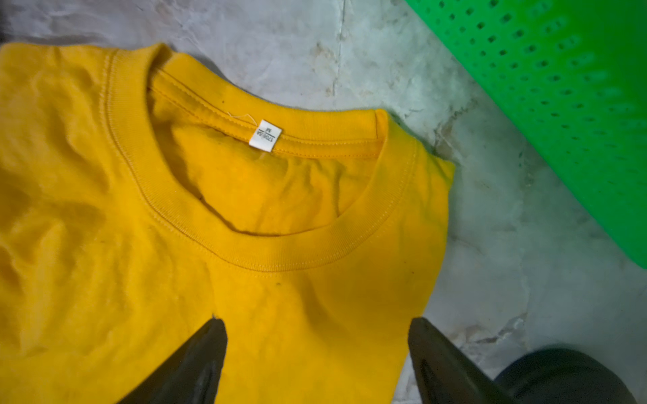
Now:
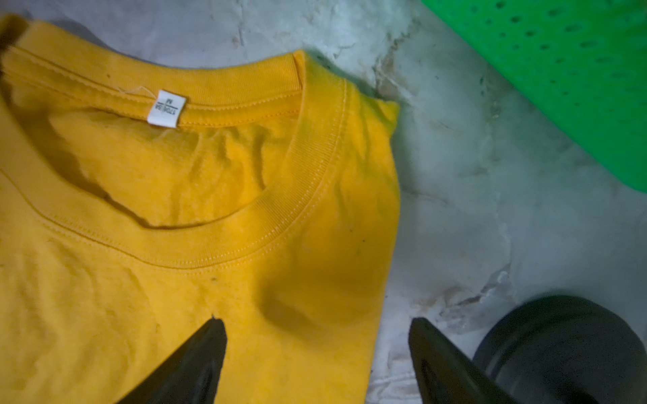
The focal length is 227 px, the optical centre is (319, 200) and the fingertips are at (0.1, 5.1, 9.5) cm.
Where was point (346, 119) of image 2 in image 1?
[415, 171]
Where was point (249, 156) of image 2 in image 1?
[331, 187]
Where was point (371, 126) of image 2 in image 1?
[434, 180]
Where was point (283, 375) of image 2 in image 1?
[320, 380]
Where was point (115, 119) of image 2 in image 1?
[223, 137]
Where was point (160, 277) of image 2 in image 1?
[232, 274]
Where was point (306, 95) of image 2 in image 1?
[386, 146]
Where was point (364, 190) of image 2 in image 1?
[421, 230]
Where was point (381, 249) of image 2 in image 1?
[426, 282]
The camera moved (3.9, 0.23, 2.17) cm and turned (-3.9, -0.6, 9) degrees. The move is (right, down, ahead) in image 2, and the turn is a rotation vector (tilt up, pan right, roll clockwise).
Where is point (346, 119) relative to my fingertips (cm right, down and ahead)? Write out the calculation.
Same point in image 1: (415, 171)
Lens distortion: small
Without the rotation = (415, 171) rotated by (3.9, 0.6, -9) degrees = (412, 140)
Disparity in x = 412 - 346 = 66 px
Pixels from centre = 412 - 319 = 93 px
Depth = (focal length * move right - pixels from centre * move ahead) / disparity = (227 * 3.9 - 93 * 2.17) / 66 = (885.3 - 201.81) / 66 = 683.49 / 66 = 10.4 cm
Right of the camera: about 1.3 cm
Down from the camera: about -3.4 cm
From the fingertips = (right, down, depth) - fingertips = (1.3, -3.4, 10.4) - (0.1, 5.1, 9.5) = (1.2, -8.5, 0.9) cm
If I closed now, would that point be between the fingertips? no
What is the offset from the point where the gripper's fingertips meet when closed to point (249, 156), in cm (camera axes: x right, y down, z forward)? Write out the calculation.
Same point in image 1: (331, 187)
Lens distortion: small
Without the rotation = (331, 187) rotated by (3.9, 0.6, -9) degrees = (330, 170)
Disparity in x = 330 - 249 = 81 px
Pixels from centre = 330 - 319 = 11 px
Depth = (focal length * move right - pixels from centre * move ahead) / disparity = (227 * 3.9 - 11 * 2.17) / 81 = (885.3 - 23.87) / 81 = 861.43 / 81 = 10.6 cm
Right of the camera: about -3.3 cm
Down from the camera: about -1.9 cm
From the fingertips = (right, down, depth) - fingertips = (-3.3, -1.9, 10.6) - (0.1, 5.1, 9.5) = (-3.4, -7.0, 1.1) cm
If I closed now, would that point be between the fingertips? no
